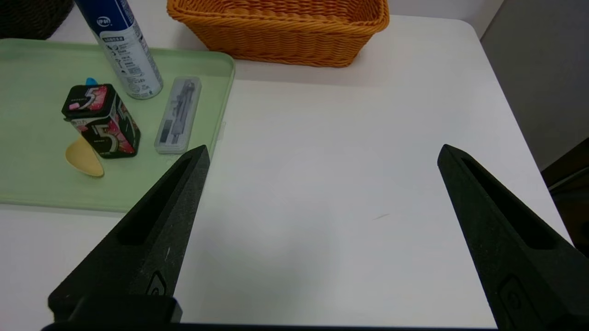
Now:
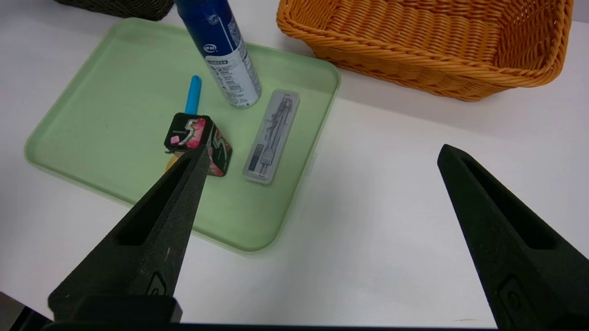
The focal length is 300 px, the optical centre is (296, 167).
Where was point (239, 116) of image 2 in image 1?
[143, 105]
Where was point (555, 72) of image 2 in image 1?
[386, 21]
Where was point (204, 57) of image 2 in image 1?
[98, 34]
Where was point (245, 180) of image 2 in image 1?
[157, 153]
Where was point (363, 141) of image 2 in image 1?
[265, 106]
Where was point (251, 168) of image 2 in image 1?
[162, 140]
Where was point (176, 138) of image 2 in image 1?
[76, 104]
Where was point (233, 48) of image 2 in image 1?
[127, 24]
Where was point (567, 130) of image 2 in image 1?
[412, 76]
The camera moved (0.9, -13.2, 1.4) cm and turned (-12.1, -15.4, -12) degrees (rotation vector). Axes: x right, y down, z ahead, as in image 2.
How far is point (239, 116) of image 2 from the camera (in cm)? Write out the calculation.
Match in image 1: (143, 105)
Lens distortion: small
Corrected for the turn = (143, 105) rotated by (12.1, 15.4, 12) degrees = (248, 21)
Shift in y = 21 - 116 = -95 px
Pixels from centre = 21 - 167 = -146 px
Depth = (focal length * move down - pixels from centre * move ahead) / shift = (300 * (-13.2) - (-146) * 1.4) / (-95) = (-3960 - (-204.4)) / (-95) = -3755.6 / (-95) = 39.5 cm
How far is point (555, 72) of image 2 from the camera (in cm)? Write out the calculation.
Match in image 1: (386, 21)
Lens distortion: small
Corrected for the turn = (386, 21) rotated by (12.1, 15.4, 12) degrees = (554, -60)
Shift in y = -60 - 72 = -132 px
Pixels from centre = -60 - 167 = -227 px
Depth = (focal length * move down - pixels from centre * move ahead) / shift = (300 * (-13.2) - (-227) * 1.4) / (-132) = (-3960 - (-317.8)) / (-132) = -3642.2 / (-132) = 27.6 cm
